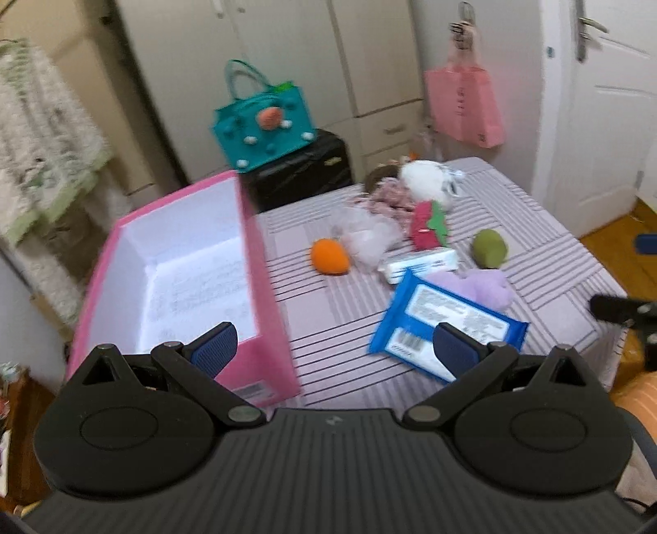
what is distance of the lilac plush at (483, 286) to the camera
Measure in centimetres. 27.1 centimetres
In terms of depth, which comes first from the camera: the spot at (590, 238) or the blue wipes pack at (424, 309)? The blue wipes pack at (424, 309)
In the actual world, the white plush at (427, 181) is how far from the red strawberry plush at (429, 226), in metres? 0.075 metres
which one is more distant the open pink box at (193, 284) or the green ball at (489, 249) The open pink box
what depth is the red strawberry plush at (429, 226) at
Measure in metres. 0.344 metres
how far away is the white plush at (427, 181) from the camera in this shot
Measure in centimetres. 38.2 centimetres
